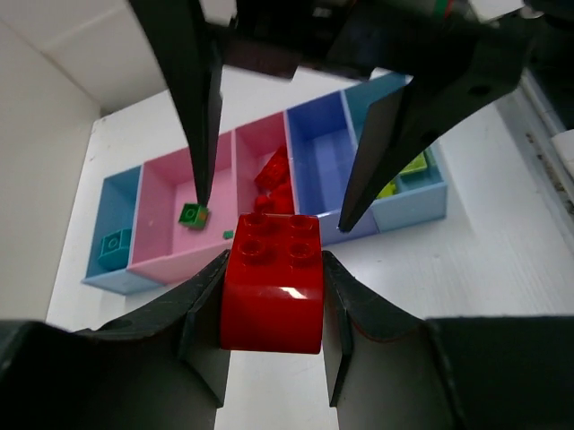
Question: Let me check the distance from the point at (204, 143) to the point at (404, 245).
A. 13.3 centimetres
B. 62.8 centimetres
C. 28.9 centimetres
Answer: C

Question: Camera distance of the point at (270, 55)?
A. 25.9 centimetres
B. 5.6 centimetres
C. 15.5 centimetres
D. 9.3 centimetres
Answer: C

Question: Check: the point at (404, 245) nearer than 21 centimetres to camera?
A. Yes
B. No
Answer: B

